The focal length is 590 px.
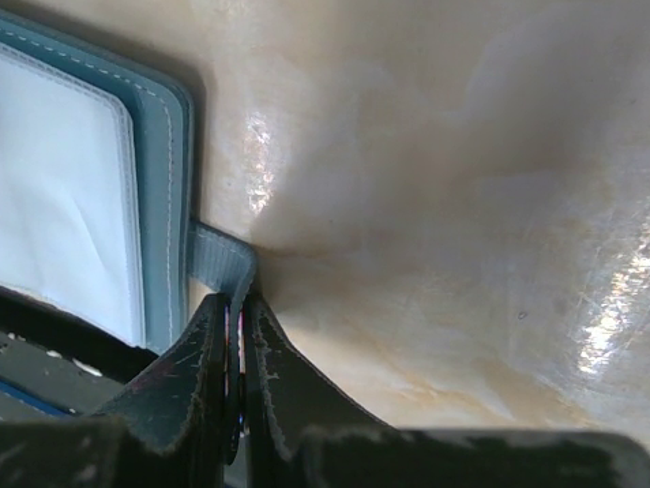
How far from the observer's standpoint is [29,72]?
0.350ft

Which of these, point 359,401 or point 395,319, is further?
point 359,401

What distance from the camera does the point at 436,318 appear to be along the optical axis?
12.6 centimetres

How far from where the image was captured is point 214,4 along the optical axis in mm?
91

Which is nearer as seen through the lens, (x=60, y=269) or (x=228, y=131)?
(x=228, y=131)

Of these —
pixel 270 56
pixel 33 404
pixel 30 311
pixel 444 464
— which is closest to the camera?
pixel 444 464

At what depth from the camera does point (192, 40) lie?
0.097m

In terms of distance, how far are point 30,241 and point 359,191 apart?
95 mm

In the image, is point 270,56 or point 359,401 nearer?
point 270,56

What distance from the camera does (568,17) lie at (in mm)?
75

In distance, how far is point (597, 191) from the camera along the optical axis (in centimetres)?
9.1

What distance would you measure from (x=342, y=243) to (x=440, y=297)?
2.2cm

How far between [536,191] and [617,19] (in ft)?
0.094

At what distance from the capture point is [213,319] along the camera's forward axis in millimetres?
118

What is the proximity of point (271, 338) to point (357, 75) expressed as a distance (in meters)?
0.049

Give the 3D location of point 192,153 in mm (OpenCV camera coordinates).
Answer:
(-26, -18, 113)

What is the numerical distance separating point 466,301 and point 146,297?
0.268 ft

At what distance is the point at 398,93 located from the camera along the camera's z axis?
0.091 m

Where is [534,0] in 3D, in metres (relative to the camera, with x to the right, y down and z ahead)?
(0.026, -0.030, 0.075)

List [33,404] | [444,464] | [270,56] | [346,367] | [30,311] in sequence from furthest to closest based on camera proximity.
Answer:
[33,404] → [30,311] → [346,367] → [270,56] → [444,464]

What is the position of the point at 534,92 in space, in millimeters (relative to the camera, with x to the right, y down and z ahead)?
(28, -21, 83)

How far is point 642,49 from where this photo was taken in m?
0.075

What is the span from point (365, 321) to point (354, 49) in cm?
6.7
